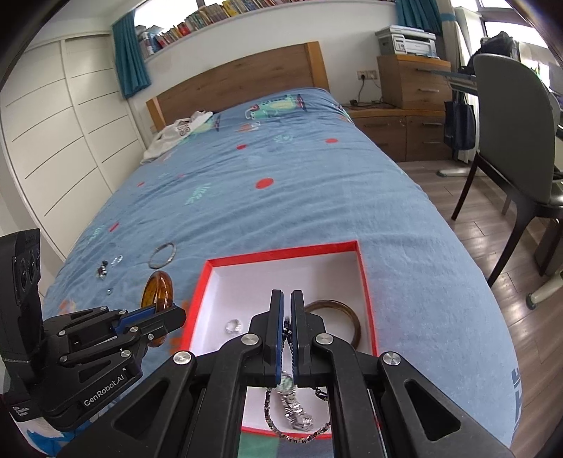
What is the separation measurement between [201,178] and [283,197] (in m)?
0.358

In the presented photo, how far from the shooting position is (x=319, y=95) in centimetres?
115.2

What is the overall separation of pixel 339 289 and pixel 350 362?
18.8cm

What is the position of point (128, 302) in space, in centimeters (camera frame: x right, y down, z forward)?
(-29.0, 11.4, 31.0)

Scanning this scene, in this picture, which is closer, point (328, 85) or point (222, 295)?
point (222, 295)

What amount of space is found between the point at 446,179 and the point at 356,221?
137.0cm

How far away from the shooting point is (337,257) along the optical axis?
260mm

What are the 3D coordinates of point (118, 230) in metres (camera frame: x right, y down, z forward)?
(-0.528, -0.031, 0.534)

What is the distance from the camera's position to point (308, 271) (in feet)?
0.908

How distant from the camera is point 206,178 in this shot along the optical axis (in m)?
0.633

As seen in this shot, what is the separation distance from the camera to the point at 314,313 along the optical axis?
23.4cm

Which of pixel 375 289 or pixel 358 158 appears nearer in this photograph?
pixel 375 289

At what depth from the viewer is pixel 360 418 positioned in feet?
0.132

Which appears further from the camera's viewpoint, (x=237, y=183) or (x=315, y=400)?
(x=237, y=183)

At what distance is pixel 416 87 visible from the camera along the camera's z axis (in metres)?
1.019

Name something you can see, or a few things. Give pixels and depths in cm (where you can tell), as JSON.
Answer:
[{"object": "beaded chain", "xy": [269, 420]}, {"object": "silver watch", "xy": [293, 404], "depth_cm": 16.6}, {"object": "box", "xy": [281, 252], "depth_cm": 26.8}, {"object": "small ring", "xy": [232, 325]}]

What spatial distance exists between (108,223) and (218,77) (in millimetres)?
1434

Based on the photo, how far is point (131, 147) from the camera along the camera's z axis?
1537 millimetres
